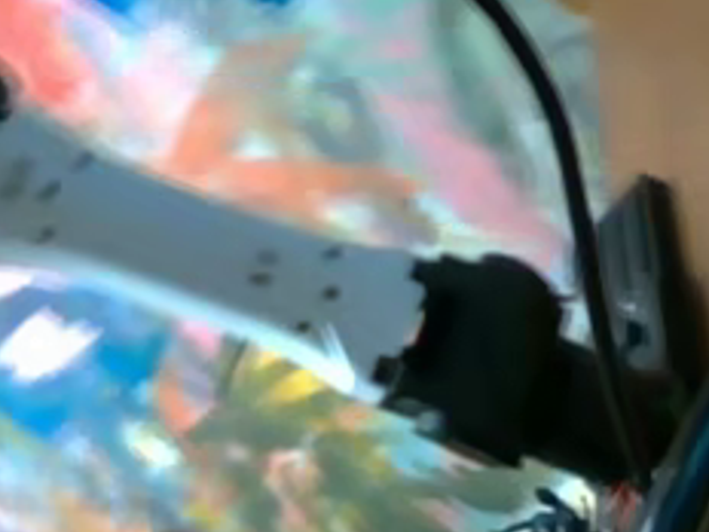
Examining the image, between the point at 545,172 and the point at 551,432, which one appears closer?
the point at 551,432

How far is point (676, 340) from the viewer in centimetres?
52.0

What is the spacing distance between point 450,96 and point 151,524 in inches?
35.89

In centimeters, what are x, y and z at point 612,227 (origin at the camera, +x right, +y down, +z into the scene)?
(17.0, -2.5, 63.8)

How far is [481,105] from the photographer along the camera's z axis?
103.9cm

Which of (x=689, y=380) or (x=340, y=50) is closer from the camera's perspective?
(x=689, y=380)

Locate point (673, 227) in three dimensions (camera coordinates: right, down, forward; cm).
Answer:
(20.0, -2.4, 60.0)

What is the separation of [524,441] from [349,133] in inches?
26.31

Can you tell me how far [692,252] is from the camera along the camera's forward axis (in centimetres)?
57.4

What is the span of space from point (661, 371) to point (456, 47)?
1.894ft

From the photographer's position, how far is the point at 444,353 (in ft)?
1.485

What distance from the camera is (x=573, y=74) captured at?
0.925m

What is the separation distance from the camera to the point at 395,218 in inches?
45.02

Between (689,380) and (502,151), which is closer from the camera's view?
(689,380)

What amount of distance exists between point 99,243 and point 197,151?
27.14 inches

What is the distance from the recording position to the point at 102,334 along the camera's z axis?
1.405 meters

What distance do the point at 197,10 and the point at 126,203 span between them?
0.606 metres

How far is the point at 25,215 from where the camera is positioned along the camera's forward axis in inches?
17.43

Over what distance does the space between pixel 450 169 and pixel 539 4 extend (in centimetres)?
22.1

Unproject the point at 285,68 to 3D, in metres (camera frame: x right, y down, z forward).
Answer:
(-0.064, -0.201, 1.046)

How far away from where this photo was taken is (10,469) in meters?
1.584
